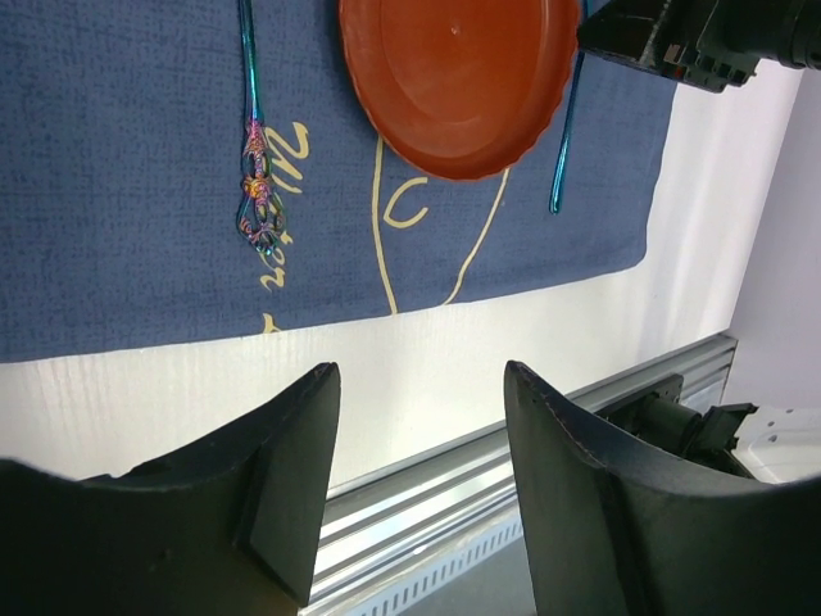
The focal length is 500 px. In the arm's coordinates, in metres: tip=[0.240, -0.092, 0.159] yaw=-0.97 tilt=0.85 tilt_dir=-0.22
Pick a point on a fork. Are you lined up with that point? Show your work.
Fork: pixel (257, 191)
Spot straight below the gripper: (241, 277)
Error right in the image: about 0.012 m
Error up in the image: about 0.041 m
Image right, in the arm's axes = (cos(yaw), sin(yaw)) = (cos(-0.97), sin(-0.97)) = (0.565, -0.825)
Image up, in the arm's axes = (-sin(yaw), cos(yaw)) = (0.825, 0.565)
Move = error right * image right + error up * image up = 0.012 * (0.565, -0.825) + 0.041 * (0.825, 0.565) = (0.041, 0.013) m
Goal = tip + move = (0.240, -0.092) + (0.041, 0.013) = (0.281, -0.079) m
Distance to move = sqrt(0.041^2 + 0.013^2) = 0.043 m
Lined up (within 0.02 m)? 0.043 >= 0.02, so no
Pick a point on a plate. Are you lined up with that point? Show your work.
Plate: pixel (454, 77)
Spot straight below the gripper: (241, 277)
Error right in the image: about 0.139 m
Error up in the image: about 0.101 m
Image right, in the arm's axes = (cos(yaw), sin(yaw)) = (cos(-0.97), sin(-0.97)) = (0.565, -0.825)
Image up, in the arm's axes = (-sin(yaw), cos(yaw)) = (0.825, 0.565)
Move = error right * image right + error up * image up = 0.139 * (0.565, -0.825) + 0.101 * (0.825, 0.565) = (0.162, -0.058) m
Goal = tip + move = (0.240, -0.092) + (0.162, -0.058) = (0.402, -0.150) m
Distance to move = sqrt(0.162^2 + (-0.058)^2) = 0.172 m
Lined up (within 0.02 m)? 0.172 >= 0.02, so no
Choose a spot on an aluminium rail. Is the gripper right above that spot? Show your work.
Aluminium rail: pixel (477, 485)
Spot straight below the gripper: (241, 277)
Error right in the image: about 0.194 m
Error up in the image: about -0.235 m
Image right, in the arm's axes = (cos(yaw), sin(yaw)) = (cos(-0.97), sin(-0.97)) = (0.565, -0.825)
Image up, in the arm's axes = (-sin(yaw), cos(yaw)) = (0.825, 0.565)
Move = error right * image right + error up * image up = 0.194 * (0.565, -0.825) + (-0.235) * (0.825, 0.565) = (-0.084, -0.293) m
Goal = tip + move = (0.240, -0.092) + (-0.084, -0.293) = (0.156, -0.385) m
Distance to move = sqrt((-0.084)^2 + (-0.293)^2) = 0.305 m
Lined up (within 0.02 m)? 0.305 >= 0.02, so no
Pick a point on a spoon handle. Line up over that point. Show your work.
Spoon handle: pixel (561, 155)
Spot straight below the gripper: (241, 277)
Error right in the image: about 0.257 m
Error up in the image: about 0.052 m
Image right, in the arm's axes = (cos(yaw), sin(yaw)) = (cos(-0.97), sin(-0.97)) = (0.565, -0.825)
Image up, in the arm's axes = (-sin(yaw), cos(yaw)) = (0.825, 0.565)
Move = error right * image right + error up * image up = 0.257 * (0.565, -0.825) + 0.052 * (0.825, 0.565) = (0.188, -0.183) m
Goal = tip + move = (0.240, -0.092) + (0.188, -0.183) = (0.428, -0.275) m
Distance to move = sqrt(0.188^2 + (-0.183)^2) = 0.262 m
Lined up before the move (within 0.02 m)? 0.262 >= 0.02, so no
